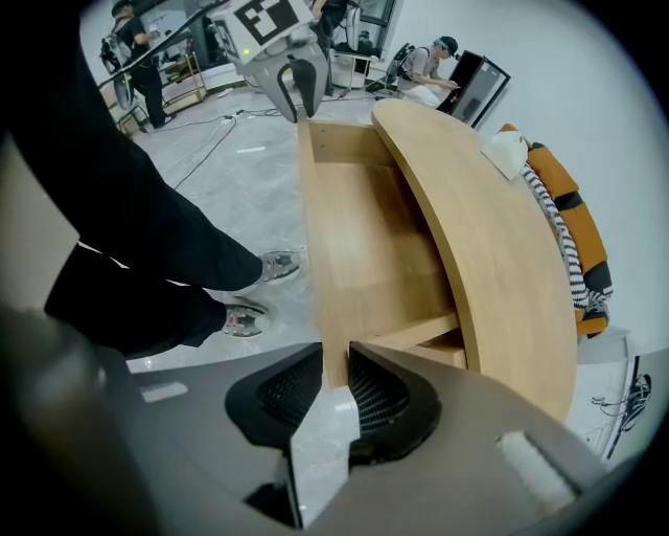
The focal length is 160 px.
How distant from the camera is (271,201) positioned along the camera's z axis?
616mm

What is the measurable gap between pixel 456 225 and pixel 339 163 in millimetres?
229

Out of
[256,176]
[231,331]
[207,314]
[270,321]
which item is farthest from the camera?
[256,176]

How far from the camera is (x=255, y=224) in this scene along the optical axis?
0.578m

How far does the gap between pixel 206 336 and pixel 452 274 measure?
0.536 metres

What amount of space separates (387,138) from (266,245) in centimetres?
51.5

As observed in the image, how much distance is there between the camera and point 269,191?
0.631 metres

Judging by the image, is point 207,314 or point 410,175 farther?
point 207,314

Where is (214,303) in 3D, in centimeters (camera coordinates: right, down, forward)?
(-33.4, 9.9, 36.6)

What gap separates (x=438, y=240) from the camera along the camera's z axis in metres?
0.132

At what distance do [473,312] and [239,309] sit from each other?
520 mm

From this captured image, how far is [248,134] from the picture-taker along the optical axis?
76.3cm

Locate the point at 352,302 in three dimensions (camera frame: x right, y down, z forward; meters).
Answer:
(0.018, 0.038, 0.171)

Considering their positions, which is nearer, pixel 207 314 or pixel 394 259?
pixel 394 259

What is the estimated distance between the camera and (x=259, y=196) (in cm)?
62.0

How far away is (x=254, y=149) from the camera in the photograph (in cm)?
71.7

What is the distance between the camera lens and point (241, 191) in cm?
62.4
